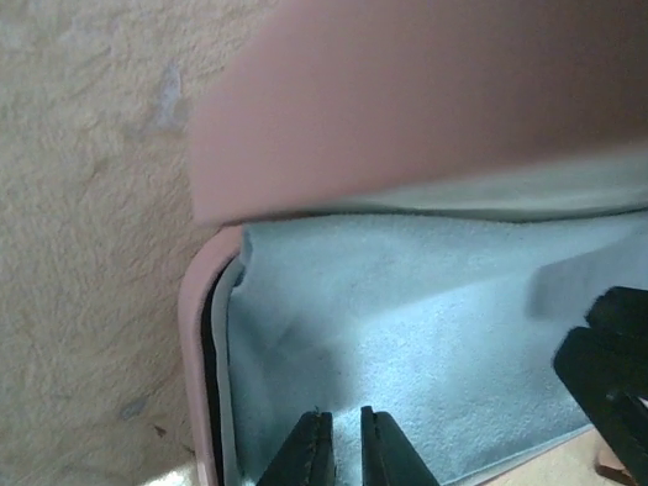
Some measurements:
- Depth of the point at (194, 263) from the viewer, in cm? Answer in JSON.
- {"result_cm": 8.3}
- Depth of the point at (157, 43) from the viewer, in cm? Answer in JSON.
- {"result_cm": 7.7}
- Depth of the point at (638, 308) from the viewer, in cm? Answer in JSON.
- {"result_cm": 11.2}
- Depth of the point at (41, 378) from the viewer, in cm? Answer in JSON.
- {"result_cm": 7.7}
